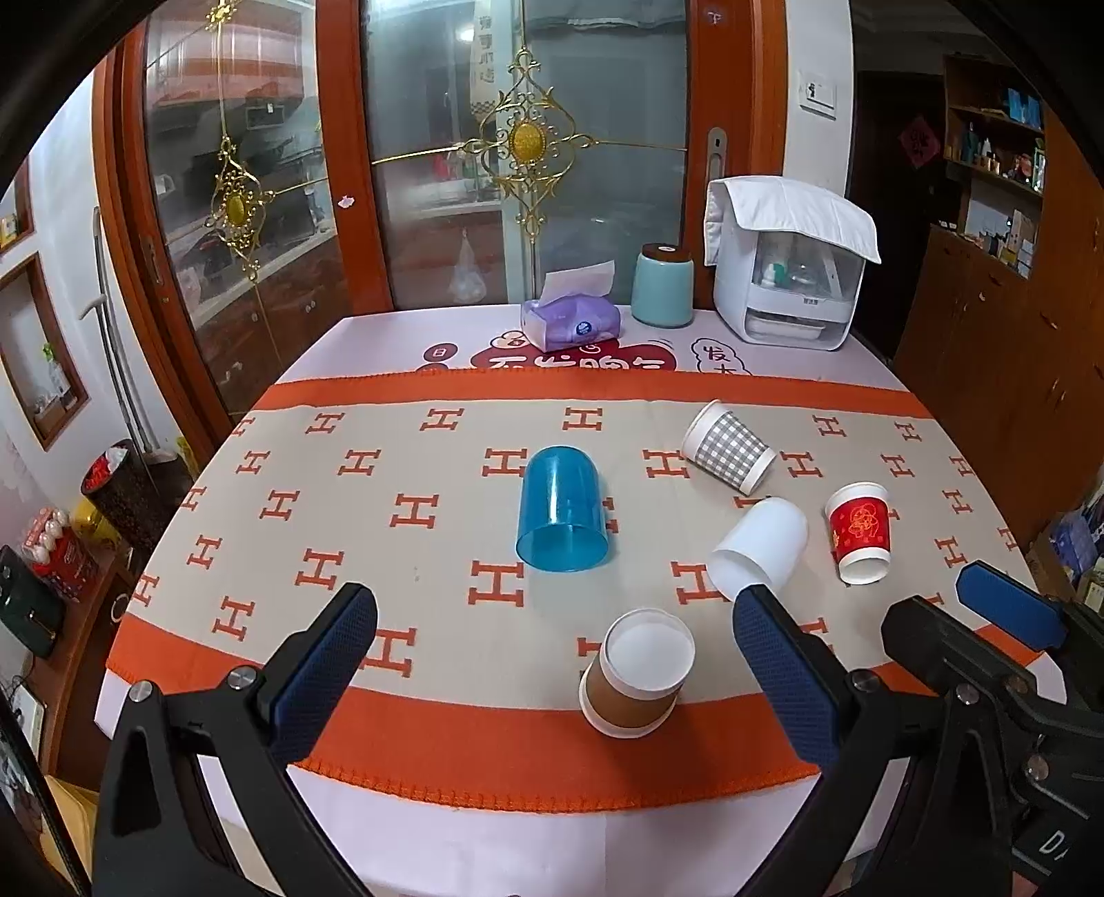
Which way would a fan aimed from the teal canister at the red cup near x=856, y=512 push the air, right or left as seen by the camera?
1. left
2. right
2.
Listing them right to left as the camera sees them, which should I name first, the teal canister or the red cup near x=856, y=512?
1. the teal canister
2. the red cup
2.
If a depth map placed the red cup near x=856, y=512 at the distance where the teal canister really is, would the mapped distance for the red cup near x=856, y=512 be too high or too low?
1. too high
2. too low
1.
